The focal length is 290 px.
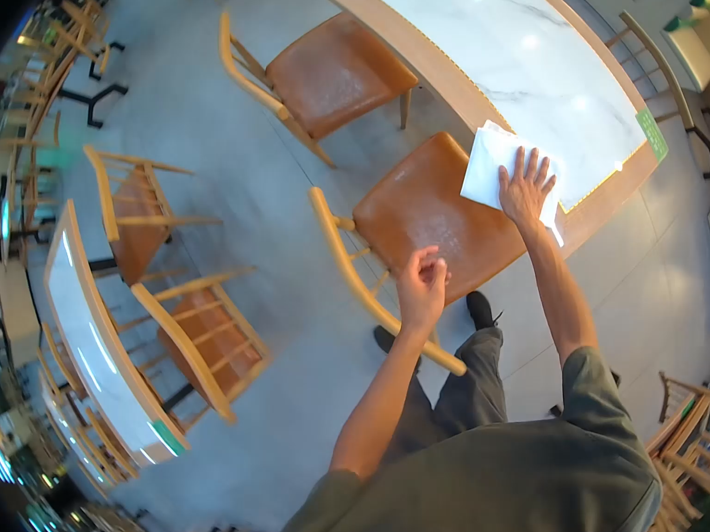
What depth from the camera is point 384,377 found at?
0.367 meters

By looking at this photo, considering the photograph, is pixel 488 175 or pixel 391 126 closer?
pixel 488 175

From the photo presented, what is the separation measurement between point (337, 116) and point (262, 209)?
687 millimetres

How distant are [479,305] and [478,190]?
85.5 cm

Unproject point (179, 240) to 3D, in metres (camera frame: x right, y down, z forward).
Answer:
(-1.015, -0.150, 1.415)

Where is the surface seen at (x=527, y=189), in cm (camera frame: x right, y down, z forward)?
(31.4, -14.4, 44.3)

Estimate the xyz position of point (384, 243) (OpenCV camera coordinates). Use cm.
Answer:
(8.8, -6.6, 84.5)

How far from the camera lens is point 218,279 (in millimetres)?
995

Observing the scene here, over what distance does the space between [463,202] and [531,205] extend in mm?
324

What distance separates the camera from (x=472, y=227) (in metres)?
0.770

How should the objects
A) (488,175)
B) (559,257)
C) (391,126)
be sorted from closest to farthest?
(559,257), (488,175), (391,126)

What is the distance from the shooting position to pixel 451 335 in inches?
43.69

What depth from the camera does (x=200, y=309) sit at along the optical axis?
930mm

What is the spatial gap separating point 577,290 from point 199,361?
2.745 ft

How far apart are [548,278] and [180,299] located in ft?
3.781

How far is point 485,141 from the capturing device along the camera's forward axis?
0.468m

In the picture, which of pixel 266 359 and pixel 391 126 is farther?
pixel 391 126

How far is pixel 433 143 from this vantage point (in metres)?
0.769

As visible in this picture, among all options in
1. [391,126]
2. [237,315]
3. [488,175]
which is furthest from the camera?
[391,126]

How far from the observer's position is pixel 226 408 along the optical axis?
686 millimetres

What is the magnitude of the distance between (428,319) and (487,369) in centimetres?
45.5

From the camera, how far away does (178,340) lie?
0.636 m
